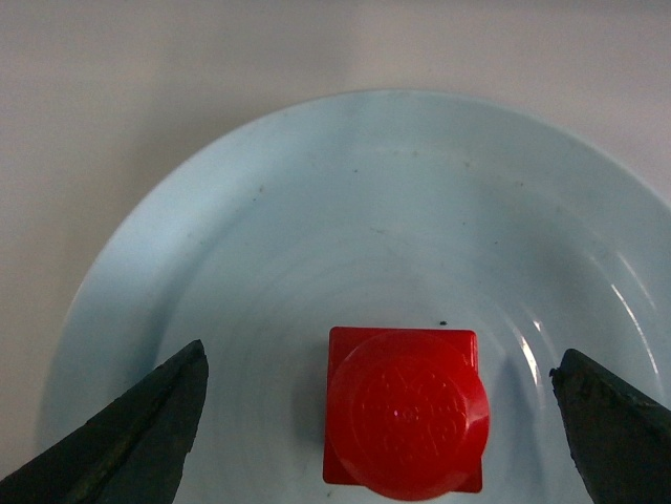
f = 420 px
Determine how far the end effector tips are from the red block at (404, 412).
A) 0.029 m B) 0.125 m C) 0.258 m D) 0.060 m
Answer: A
